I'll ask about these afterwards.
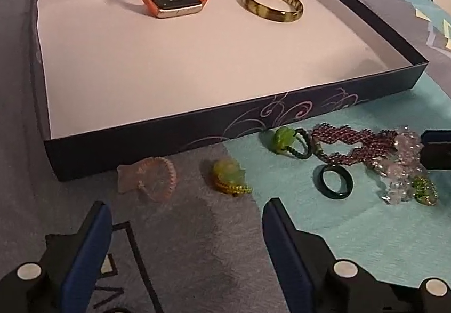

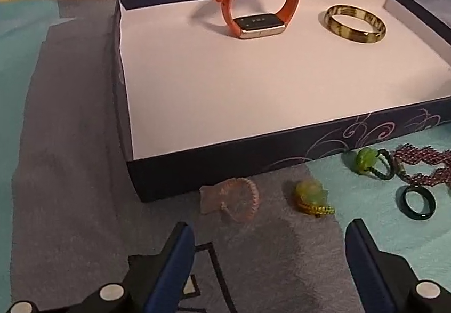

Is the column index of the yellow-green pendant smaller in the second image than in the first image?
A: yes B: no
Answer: B
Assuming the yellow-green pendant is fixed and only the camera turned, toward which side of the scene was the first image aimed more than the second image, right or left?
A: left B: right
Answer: B
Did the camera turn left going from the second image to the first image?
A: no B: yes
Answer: A
